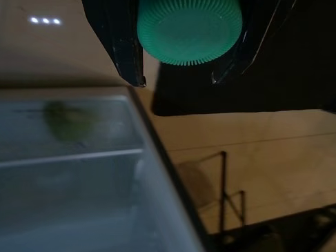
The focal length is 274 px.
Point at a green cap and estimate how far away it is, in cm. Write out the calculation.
Position in the image: (190, 19)
Edges: (138, 5), (239, 5)
Apparent size = 239 - 138 = 101 px
Physical size: about 2.7 cm
Distance from the camera = focal length * physical size / apparent size = 274 * 2.7 / 101 = 7.3 cm
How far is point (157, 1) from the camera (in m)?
0.07
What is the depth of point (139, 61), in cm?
9.0
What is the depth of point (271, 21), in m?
0.08
